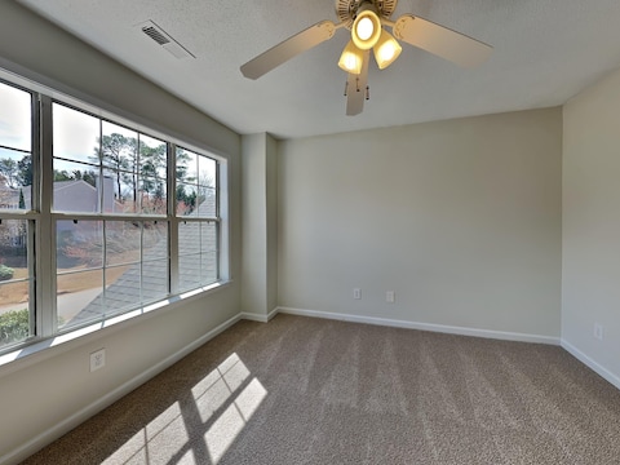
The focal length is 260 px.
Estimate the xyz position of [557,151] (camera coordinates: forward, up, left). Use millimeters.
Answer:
(2321, 792, -2439)

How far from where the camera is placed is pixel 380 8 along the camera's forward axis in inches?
44.0

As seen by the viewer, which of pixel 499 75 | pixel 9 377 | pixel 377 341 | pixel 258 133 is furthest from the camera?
pixel 258 133

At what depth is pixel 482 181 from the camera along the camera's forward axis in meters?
2.58

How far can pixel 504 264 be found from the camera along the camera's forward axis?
253 cm

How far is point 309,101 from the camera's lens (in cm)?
236

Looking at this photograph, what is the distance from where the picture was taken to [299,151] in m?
3.35

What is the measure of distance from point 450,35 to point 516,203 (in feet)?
7.11

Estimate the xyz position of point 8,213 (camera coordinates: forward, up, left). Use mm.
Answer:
(1482, 99, 1564)

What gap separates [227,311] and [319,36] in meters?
2.84

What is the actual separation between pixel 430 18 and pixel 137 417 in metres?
2.99

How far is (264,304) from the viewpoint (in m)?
3.24

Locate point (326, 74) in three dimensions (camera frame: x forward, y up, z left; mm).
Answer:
(1921, 1188, -137)

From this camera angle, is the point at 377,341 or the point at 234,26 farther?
the point at 377,341

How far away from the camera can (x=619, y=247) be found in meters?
1.74

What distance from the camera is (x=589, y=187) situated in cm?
200

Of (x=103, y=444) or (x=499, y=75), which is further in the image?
(x=499, y=75)

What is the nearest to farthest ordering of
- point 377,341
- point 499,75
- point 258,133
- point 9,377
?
1. point 9,377
2. point 499,75
3. point 377,341
4. point 258,133

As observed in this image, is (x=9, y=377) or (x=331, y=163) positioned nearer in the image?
(x=9, y=377)

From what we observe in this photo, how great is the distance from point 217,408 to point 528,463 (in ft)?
5.96

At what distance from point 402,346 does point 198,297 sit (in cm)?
207

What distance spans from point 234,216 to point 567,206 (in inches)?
138

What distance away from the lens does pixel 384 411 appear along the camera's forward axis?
166 cm
